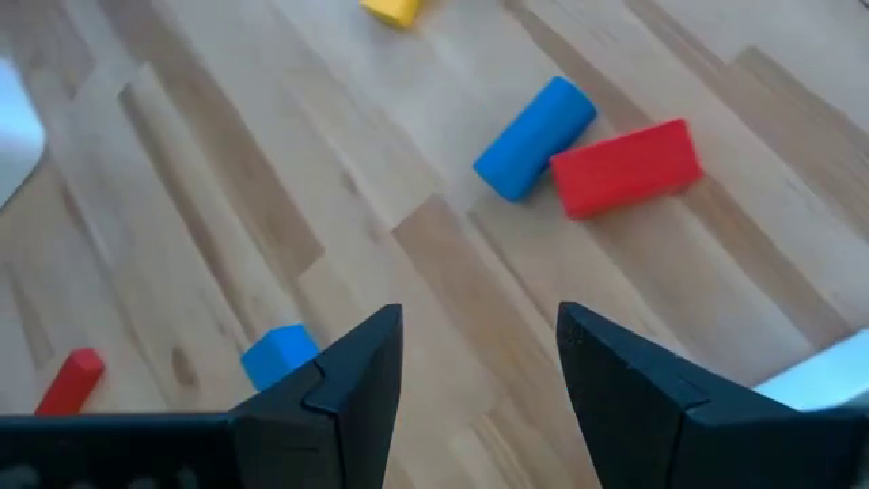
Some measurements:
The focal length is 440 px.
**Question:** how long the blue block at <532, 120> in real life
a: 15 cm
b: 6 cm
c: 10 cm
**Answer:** b

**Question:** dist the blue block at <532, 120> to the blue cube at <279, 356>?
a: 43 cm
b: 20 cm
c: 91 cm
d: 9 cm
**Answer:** b

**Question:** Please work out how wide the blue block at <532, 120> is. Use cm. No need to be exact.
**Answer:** 3 cm

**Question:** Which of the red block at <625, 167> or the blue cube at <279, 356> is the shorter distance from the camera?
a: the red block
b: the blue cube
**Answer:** a

